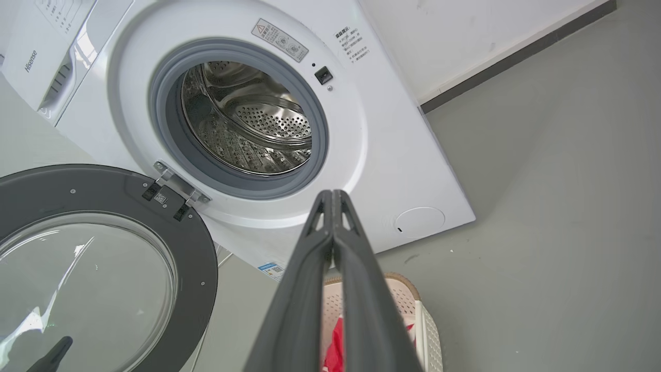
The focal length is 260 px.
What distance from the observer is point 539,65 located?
0.81m

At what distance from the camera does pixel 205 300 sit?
55.8 centimetres

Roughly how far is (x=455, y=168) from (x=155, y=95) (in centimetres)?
76.0

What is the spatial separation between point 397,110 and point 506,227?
0.38m

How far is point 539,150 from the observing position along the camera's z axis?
0.62 meters

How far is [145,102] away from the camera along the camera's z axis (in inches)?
18.16

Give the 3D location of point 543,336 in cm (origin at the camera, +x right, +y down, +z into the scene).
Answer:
(35.8, 25.4, 40.5)

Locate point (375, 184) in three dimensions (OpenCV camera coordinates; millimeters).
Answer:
(97, 2, 523)

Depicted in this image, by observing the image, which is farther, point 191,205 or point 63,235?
point 191,205

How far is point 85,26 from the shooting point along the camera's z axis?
0.37 meters

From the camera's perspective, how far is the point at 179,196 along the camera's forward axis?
0.56 metres

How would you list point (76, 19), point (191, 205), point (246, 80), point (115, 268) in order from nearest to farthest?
point (76, 19), point (115, 268), point (191, 205), point (246, 80)

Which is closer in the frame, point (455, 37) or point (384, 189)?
point (384, 189)

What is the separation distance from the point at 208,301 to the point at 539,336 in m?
0.64

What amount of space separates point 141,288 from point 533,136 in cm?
97.6

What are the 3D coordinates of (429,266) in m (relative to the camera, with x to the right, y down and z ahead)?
(0.244, 0.198, 0.609)

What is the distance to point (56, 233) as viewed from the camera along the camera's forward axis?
40.5 cm

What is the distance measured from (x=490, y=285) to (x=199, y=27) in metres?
0.69

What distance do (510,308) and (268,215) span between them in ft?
1.76

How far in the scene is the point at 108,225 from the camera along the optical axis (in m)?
0.46

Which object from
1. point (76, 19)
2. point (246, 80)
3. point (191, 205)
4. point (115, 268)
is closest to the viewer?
point (76, 19)

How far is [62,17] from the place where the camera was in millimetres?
366

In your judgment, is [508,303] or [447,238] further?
[447,238]
